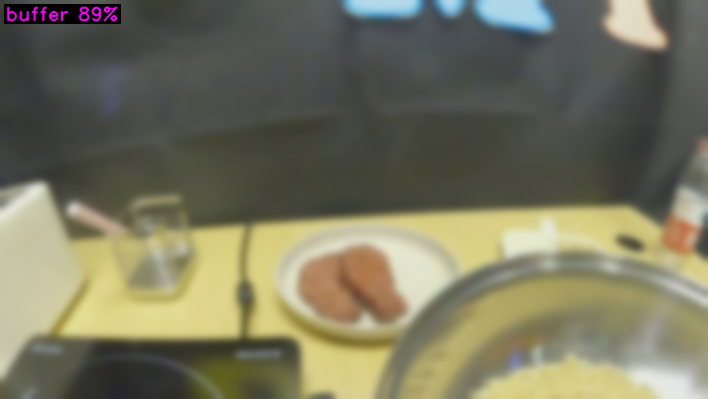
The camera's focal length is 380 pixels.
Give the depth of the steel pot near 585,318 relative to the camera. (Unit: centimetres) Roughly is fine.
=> 22 cm
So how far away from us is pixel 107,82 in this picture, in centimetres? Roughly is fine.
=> 48 cm
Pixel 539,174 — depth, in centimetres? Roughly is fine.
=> 66 cm
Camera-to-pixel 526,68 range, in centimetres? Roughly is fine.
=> 59 cm
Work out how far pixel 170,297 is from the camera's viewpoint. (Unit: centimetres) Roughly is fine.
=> 41 cm
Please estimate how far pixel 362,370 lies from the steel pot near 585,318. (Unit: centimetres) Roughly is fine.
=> 19 cm
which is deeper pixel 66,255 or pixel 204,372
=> pixel 66,255
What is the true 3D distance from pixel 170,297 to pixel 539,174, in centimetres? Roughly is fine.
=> 67 cm
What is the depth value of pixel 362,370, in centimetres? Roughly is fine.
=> 30 cm
